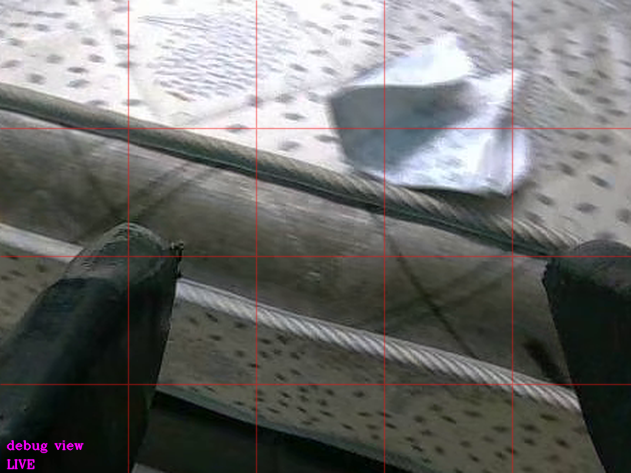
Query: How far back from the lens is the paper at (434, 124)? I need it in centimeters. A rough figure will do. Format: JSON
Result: {"estimate_cm": 25}
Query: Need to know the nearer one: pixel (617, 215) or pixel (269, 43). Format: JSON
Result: {"estimate": "pixel (617, 215)"}
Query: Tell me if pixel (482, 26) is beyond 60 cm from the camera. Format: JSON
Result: {"estimate": false}
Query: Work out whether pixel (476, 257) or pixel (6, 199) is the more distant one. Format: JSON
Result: {"estimate": "pixel (6, 199)"}
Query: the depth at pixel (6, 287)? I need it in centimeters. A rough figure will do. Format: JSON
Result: {"estimate_cm": 35}
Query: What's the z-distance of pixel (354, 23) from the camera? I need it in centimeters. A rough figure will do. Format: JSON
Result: {"estimate_cm": 34}
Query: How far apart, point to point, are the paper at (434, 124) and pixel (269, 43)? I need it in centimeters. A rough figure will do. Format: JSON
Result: {"estimate_cm": 12}
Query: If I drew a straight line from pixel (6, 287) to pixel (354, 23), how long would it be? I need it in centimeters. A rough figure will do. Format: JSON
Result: {"estimate_cm": 26}
